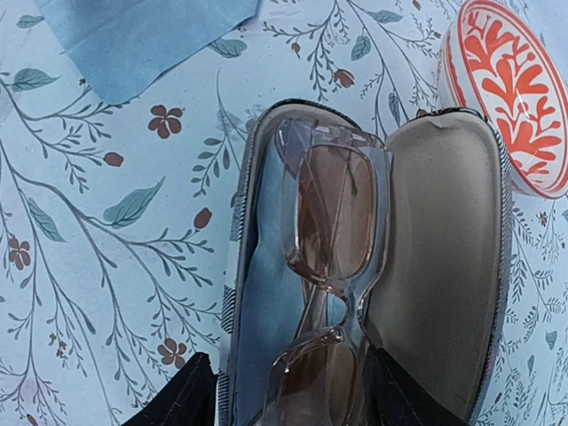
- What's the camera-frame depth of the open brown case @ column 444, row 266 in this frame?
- 0.091 m
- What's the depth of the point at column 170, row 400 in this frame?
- 0.063 m
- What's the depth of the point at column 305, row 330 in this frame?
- 0.097 m
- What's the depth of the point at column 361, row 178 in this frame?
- 0.111 m
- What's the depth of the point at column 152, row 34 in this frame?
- 0.126 m
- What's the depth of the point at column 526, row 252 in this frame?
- 0.179 m
